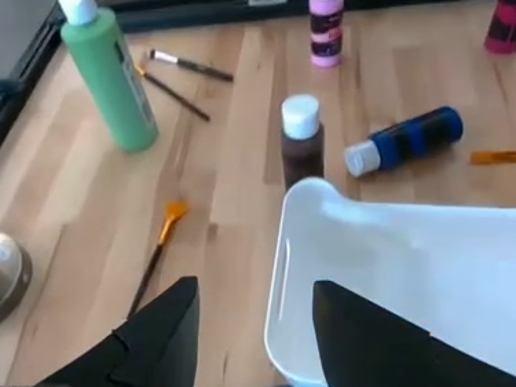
- From the camera's point of view, which way should the gripper move to reach the teal bottle at x=91, y=29, right or left?
[A] right
[B] left
- B
- Seen through the back of a slide of this image, which side holds the teal bottle at x=91, y=29, right or left?
[A] right
[B] left
- A
- If this photo were printed mirror-reversed across a two-page spread, which page would the white tray at x=494, y=274 be on, right or left?
[A] right
[B] left
- B
